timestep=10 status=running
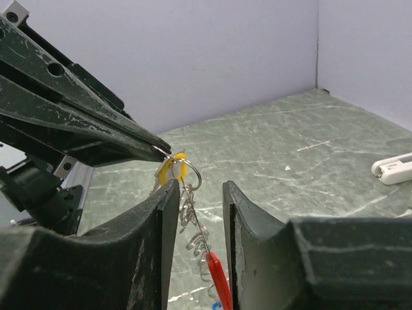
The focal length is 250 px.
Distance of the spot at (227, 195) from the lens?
115 millimetres from the camera.
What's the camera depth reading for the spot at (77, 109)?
The camera is 149 millimetres from the spot at (77, 109).
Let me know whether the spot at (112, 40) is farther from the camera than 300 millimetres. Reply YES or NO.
YES
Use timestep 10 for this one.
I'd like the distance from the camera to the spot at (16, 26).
Estimated at 155 millimetres.
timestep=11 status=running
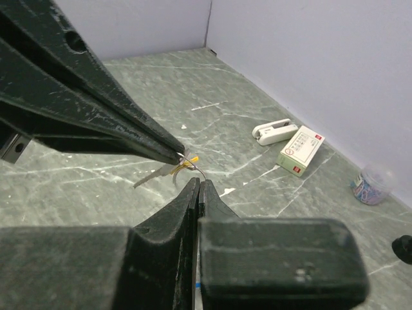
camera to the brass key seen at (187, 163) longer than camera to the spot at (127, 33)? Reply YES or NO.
NO
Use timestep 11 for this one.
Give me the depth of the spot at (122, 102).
About 125 millimetres from the camera.
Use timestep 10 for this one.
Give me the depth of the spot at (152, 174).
I'd estimate 593 millimetres.
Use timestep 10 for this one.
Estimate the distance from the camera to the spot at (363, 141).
It's roughly 540 millimetres from the lens.
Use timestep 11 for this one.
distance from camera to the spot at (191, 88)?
Looks like 653 millimetres.
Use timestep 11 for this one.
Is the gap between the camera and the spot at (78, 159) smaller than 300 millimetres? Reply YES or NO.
NO
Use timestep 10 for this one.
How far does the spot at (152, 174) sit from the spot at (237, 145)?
Roughly 214 millimetres.
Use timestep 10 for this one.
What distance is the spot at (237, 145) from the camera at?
I'd say 624 millimetres.
